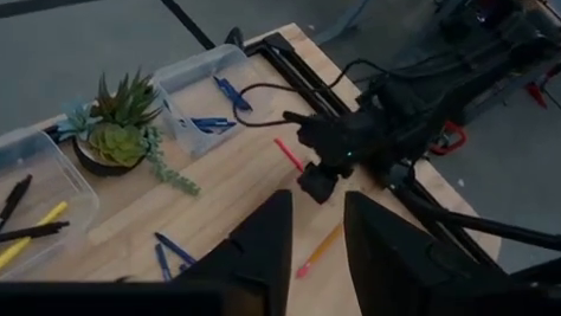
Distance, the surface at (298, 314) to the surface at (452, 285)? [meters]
0.577 m
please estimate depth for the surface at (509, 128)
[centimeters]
338.5 cm
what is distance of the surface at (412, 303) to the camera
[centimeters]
6.4 cm
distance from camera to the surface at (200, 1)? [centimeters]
228.4 cm
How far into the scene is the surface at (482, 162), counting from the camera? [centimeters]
285.3 cm
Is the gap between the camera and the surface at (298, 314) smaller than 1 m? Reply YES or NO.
YES
